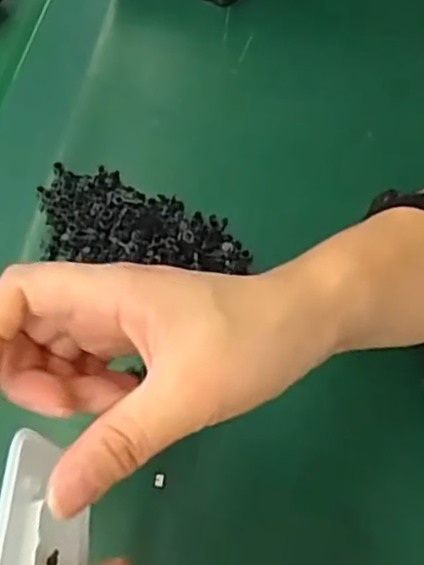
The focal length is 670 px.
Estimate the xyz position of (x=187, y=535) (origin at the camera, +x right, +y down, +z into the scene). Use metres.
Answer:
(-0.012, 0.104, 0.310)

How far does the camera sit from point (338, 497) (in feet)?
1.05

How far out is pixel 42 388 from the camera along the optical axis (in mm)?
254

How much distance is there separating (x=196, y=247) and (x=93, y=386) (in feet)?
0.44

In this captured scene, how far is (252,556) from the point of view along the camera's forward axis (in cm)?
31.0

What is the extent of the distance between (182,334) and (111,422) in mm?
37

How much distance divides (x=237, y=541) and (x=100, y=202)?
0.619 feet

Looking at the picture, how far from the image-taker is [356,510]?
12.48 inches

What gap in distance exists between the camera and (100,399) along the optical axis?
10.42 inches

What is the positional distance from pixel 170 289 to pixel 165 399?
0.119 ft

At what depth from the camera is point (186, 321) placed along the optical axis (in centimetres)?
23.8

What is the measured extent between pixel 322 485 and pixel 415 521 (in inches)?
1.55

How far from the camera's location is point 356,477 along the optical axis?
32.1 cm

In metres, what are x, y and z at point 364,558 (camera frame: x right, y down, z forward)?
(0.062, 0.111, 0.311)

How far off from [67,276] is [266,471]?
138mm

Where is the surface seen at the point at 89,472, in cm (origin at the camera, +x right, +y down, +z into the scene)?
(-4.0, 5.9, 22.6)

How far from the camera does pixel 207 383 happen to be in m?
0.24

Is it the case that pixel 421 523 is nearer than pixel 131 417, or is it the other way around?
pixel 131 417

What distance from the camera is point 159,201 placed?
1.309ft
